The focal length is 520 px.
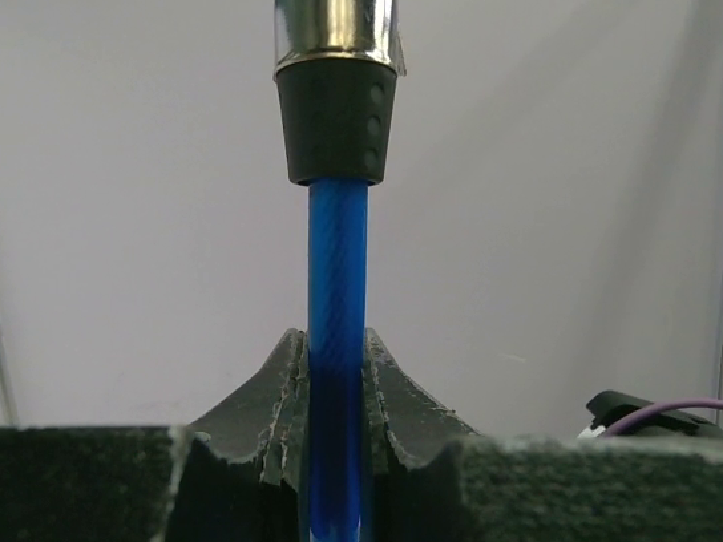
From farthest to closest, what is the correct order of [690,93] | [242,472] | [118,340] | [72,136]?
1. [118,340]
2. [72,136]
3. [690,93]
4. [242,472]

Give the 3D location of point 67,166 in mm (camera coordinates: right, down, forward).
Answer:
(-403, -143, 692)

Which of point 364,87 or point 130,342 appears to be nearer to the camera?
point 364,87

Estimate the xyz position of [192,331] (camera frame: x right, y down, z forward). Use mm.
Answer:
(-238, 85, 721)

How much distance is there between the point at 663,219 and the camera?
0.66 m

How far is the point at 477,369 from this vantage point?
2.293 feet

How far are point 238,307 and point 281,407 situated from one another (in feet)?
2.11

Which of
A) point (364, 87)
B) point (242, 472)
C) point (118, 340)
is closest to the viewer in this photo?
point (242, 472)

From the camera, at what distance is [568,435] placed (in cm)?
70.9

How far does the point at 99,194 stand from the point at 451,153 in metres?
0.47

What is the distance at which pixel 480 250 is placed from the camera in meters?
0.67

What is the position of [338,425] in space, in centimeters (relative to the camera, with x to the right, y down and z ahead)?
(-0.5, 3.2, 10.8)

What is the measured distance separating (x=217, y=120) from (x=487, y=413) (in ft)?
1.74

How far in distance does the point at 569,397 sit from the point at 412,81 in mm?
456

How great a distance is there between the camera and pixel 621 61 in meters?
0.62

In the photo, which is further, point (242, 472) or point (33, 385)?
point (33, 385)

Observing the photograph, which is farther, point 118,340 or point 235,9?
point 118,340

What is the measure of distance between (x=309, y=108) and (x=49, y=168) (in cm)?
73.6

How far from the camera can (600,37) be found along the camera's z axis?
622 millimetres

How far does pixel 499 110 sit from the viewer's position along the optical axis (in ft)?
2.10

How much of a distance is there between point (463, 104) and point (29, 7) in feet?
1.89

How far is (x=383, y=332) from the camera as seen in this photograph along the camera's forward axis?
69.7cm

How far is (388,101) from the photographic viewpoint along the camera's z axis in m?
0.10
